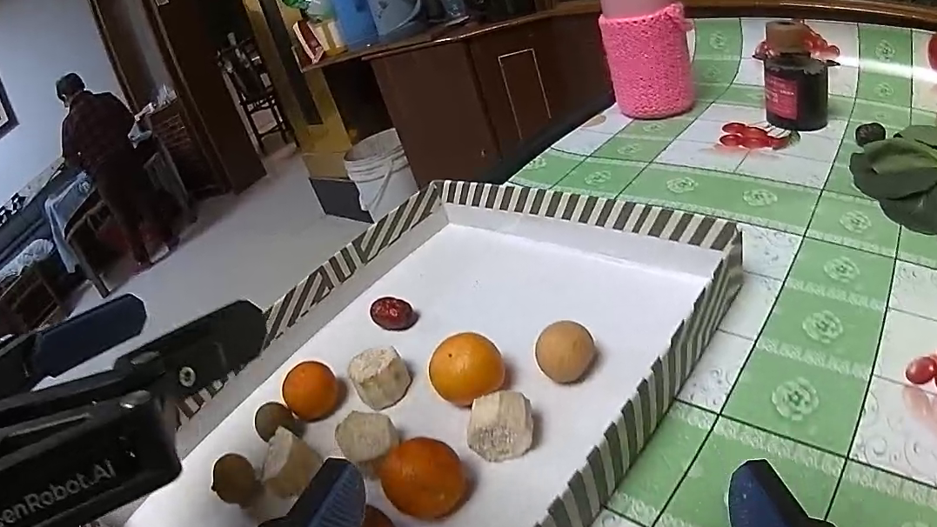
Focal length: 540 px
Question: If a tracker's offset is estimated x minus true x (rightward positive), and it put the estimate on the round tan fruit at (x=565, y=351) when the truth was the dark jar at (x=798, y=81), is the offset negative or positive?
Answer: negative

Question: If this photo were converted to a disparity image with closer points shown lighter, which would be darker, the dark jar at (x=798, y=81) or the round tan fruit at (x=565, y=351)?
Answer: the dark jar

Question: First claim: the round tan fruit at (x=565, y=351) is closer to the camera than the dark jar at (x=798, y=81). Second claim: the dark jar at (x=798, y=81) is closer to the camera than the round tan fruit at (x=565, y=351). Which should be rejected, the second claim or the first claim?
Answer: the second claim

Question: Were the photo printed and hung upside down on a wall, which of the dark jar at (x=798, y=81) or the round tan fruit at (x=565, y=351) would be seen nearer the floor?
Answer: the dark jar

Question: Does the dark jar at (x=798, y=81) come after or before the image centre in a right-to-left scan?
Answer: before

